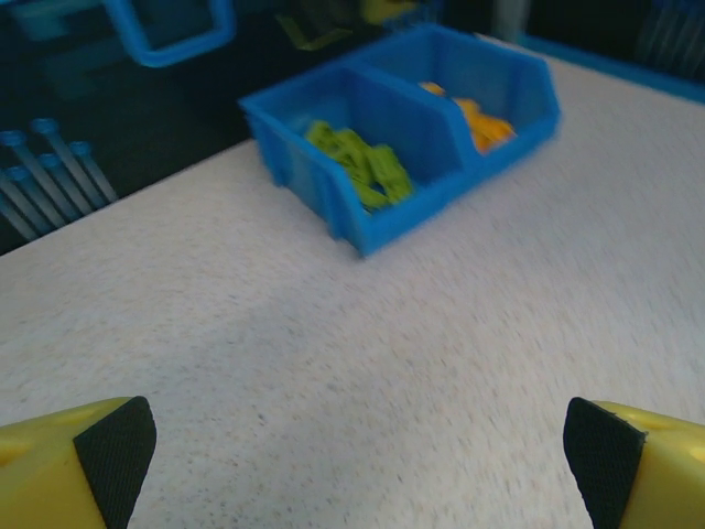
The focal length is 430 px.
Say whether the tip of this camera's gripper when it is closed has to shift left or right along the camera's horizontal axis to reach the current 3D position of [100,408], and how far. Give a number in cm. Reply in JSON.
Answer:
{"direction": "left", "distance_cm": 5.0}

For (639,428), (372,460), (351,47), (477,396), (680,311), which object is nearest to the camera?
(639,428)

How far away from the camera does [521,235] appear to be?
0.467m

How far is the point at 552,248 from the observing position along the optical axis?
45.0 centimetres

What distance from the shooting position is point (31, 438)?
7.1cm

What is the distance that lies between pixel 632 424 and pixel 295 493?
298 mm

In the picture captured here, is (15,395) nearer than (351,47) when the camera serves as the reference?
Yes

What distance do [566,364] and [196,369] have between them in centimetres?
33.1

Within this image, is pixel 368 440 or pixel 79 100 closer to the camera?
pixel 368 440

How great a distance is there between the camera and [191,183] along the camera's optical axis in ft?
1.985

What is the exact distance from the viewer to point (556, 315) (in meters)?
0.395

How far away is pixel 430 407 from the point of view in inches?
13.85

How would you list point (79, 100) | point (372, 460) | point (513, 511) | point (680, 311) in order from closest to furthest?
point (513, 511), point (372, 460), point (680, 311), point (79, 100)

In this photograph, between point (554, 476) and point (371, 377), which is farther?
point (371, 377)

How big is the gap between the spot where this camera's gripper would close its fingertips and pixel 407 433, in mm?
269

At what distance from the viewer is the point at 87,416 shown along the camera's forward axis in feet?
0.264

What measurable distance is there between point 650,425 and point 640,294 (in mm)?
391

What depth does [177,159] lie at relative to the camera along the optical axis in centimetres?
62.5

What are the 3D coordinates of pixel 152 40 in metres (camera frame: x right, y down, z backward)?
(-0.248, -0.277, -0.525)

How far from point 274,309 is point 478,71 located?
416 mm

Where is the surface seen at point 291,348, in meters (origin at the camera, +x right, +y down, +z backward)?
(-0.058, 0.080, -0.405)

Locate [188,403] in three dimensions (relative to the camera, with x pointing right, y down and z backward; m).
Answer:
(-0.145, 0.124, -0.378)

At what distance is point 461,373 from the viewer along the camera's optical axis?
369mm

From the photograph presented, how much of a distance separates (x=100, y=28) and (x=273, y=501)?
0.533 meters

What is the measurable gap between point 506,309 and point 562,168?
0.782ft

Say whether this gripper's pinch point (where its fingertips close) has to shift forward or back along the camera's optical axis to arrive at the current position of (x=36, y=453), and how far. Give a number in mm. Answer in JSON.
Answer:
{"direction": "back", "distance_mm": 26}

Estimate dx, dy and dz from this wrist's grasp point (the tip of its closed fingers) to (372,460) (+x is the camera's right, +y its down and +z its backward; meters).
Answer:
(0.014, 0.117, -0.236)
